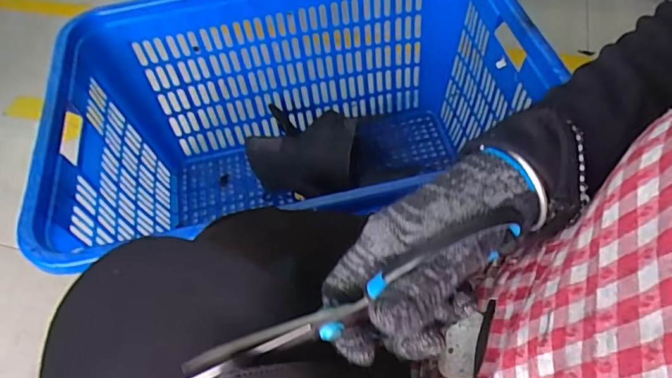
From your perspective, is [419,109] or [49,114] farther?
[419,109]

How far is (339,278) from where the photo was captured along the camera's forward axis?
11.23 inches

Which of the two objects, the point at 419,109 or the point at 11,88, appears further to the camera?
the point at 11,88

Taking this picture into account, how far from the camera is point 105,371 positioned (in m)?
0.289

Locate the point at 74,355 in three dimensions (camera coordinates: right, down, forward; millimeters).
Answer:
(-157, 100, 292)

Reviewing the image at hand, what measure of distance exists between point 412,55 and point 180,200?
59.7 cm

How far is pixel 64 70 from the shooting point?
77.6 centimetres

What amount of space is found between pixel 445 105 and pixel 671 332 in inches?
37.69

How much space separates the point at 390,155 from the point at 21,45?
140.6cm

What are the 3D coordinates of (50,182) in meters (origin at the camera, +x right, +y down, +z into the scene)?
(-0.381, -0.008, 0.647)

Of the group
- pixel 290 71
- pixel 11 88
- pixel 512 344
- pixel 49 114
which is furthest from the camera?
pixel 11 88

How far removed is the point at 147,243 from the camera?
0.312 metres

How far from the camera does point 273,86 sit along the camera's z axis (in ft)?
3.409

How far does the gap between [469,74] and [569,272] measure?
781 millimetres

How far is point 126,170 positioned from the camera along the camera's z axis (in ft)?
2.968

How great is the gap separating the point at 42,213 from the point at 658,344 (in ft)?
2.177

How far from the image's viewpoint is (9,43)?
1.650 meters

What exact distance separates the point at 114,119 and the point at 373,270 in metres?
0.785

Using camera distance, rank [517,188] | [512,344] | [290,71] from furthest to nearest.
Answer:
[290,71]
[517,188]
[512,344]

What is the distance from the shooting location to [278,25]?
3.056ft

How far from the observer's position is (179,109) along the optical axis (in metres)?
1.029

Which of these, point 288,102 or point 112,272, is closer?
point 112,272

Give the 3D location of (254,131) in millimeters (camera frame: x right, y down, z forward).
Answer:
(-186, -132, 1110)
